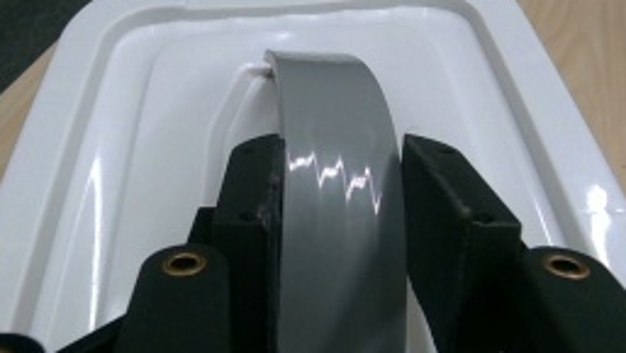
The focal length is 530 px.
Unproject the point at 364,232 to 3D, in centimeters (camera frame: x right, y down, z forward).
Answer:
(0.8, 0.9, 9.0)

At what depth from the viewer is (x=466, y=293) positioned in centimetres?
7.7

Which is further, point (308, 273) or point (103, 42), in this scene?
point (103, 42)

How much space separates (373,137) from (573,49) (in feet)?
1.067

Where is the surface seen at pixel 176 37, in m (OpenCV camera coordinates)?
(-0.054, -0.054, 0.203)

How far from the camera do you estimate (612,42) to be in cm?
36.7

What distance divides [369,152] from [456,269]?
2.8 centimetres

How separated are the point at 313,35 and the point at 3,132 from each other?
24.7cm

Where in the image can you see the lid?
(144, 96)

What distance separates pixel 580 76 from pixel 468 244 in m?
0.325

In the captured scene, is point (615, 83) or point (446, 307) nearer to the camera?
point (446, 307)

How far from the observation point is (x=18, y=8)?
1514 mm

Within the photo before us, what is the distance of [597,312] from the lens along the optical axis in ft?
0.207

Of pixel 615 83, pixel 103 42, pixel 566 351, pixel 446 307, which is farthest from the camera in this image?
pixel 615 83

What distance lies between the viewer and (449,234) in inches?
3.09

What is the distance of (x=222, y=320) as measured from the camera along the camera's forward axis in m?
0.060

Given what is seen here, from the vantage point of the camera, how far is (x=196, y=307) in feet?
0.202

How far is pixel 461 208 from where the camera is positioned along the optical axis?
7.6 cm
